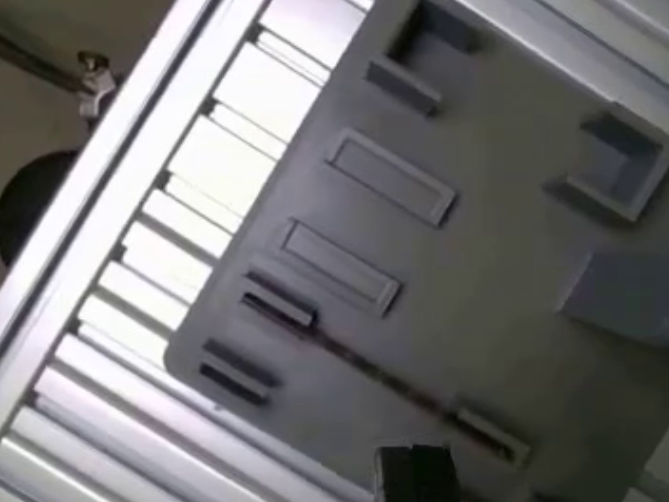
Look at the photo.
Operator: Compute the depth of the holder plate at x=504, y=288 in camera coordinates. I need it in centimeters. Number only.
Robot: 33.9
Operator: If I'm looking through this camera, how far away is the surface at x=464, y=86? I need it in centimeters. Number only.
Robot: 33.9
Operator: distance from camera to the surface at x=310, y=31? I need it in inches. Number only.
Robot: 13.6
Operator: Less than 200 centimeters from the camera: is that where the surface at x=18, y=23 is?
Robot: Yes
